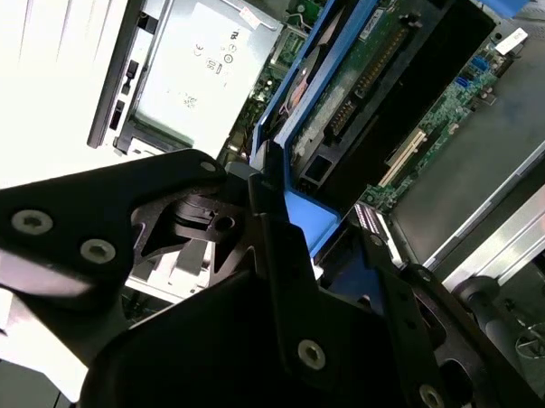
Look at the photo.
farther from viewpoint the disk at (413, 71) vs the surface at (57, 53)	the surface at (57, 53)
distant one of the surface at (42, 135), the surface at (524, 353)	the surface at (524, 353)
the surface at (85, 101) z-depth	27.7 cm
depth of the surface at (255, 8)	25.4 cm
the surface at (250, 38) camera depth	26.4 cm
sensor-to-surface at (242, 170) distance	12.7 cm
